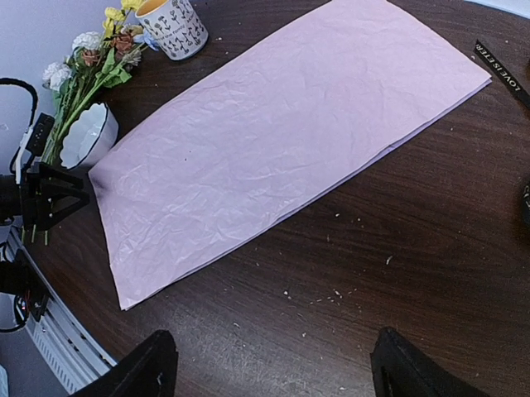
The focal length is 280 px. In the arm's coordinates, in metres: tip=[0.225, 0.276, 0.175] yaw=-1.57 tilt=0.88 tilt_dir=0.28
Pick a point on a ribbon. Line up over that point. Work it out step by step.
Ribbon: pixel (499, 76)
Going straight down, the gripper lands at: (331, 325)
Error right in the picture ≈ 0.261 m
Error up in the picture ≈ 0.253 m
Picture right, in the arm's axes = (cos(yaw), sin(yaw)) = (cos(-1.57), sin(-1.57)) = (0.001, -1.000)
Picture up, in the arm's axes = (-sin(yaw), cos(yaw)) = (1.000, 0.001)
Move = error right × picture right + error up × picture up = 0.261 × (0.001, -1.000) + 0.253 × (1.000, 0.001) = (0.253, -0.261) m
Target = tip + move = (0.225, 0.276) + (0.253, -0.261) = (0.478, 0.015) m
Distance to move = √(0.253² + (-0.261)²) = 0.363 m
Lined up before the move (within 0.02 m)? 0.363 ≥ 0.02, so no
